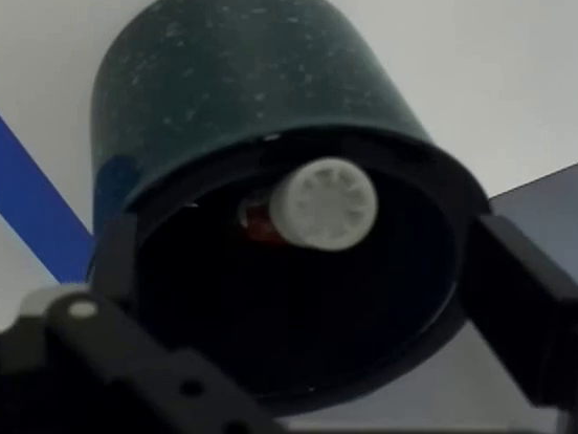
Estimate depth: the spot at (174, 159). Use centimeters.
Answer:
around 16.5cm
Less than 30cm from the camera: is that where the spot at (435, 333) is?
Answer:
yes
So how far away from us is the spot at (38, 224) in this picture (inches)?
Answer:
around 10.7in
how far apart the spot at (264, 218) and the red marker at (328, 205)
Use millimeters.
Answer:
around 26mm
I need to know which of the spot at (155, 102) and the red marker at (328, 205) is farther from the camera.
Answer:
the spot at (155, 102)
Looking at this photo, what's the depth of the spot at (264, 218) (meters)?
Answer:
around 0.181m
